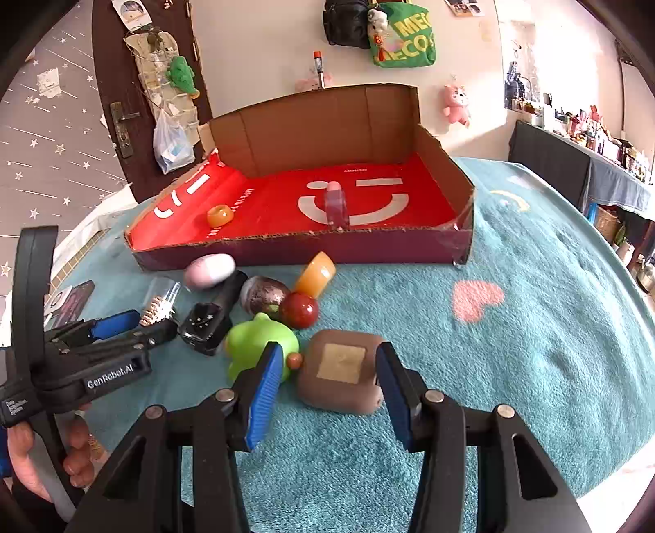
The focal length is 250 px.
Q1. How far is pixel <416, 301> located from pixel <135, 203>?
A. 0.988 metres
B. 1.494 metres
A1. A

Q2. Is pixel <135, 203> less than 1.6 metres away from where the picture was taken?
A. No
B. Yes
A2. B

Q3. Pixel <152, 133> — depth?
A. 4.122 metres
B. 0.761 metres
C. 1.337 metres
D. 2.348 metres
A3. B

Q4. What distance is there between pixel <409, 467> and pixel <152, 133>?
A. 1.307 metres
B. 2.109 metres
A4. A

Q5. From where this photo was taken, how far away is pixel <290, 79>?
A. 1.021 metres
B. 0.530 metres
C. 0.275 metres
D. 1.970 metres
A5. A

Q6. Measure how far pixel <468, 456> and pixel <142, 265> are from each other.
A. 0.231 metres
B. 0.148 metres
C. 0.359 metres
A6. C

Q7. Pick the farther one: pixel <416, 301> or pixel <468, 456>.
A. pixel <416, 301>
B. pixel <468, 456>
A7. A

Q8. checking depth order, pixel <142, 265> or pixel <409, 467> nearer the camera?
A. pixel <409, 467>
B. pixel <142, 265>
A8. A

